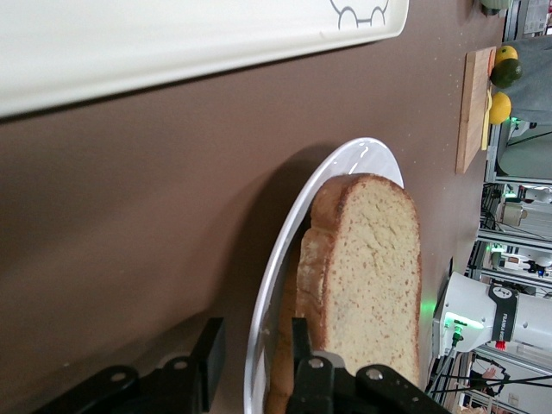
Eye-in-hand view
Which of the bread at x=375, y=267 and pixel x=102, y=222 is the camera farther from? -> the bread at x=375, y=267
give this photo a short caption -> robot gripper reaching for sliced bread
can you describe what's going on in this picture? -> a black gripper is held close to some bread on a white plate, on a brown tabletop. a white tray and a wooden board with fruit-like items near it are also on the table. in the background there's a white robot arm with metal framing and cables, and the whole view is turned sideways.
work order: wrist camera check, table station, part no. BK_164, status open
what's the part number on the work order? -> BK_164
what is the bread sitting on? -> the bread is sitting on a white plate.
